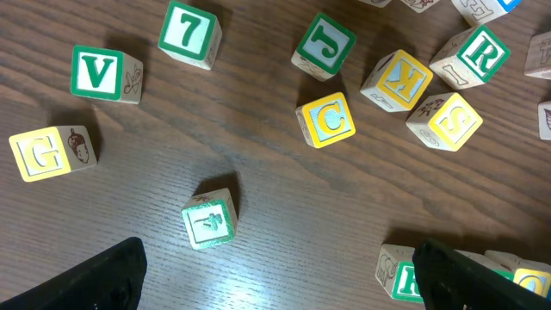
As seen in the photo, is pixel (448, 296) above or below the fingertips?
below
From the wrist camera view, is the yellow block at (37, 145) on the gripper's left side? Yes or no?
yes
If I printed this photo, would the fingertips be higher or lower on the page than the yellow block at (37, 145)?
lower
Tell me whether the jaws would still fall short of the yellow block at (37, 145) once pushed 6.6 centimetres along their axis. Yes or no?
yes
